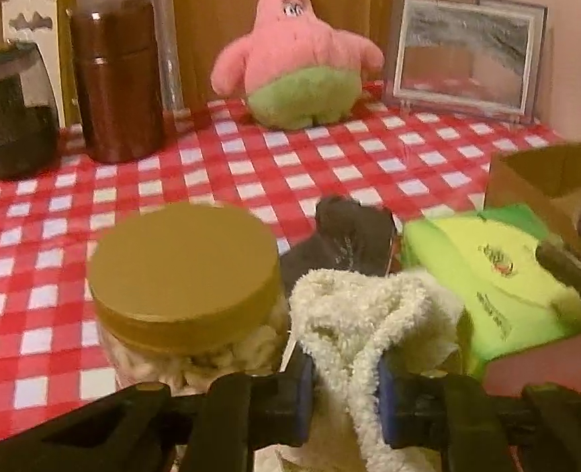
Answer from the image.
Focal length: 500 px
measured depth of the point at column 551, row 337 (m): 0.234
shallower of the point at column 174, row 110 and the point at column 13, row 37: point at column 174, row 110
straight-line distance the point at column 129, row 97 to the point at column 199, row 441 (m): 0.577
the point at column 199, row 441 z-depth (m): 0.076
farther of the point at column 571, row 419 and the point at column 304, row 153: point at column 304, row 153
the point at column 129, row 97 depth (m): 0.583
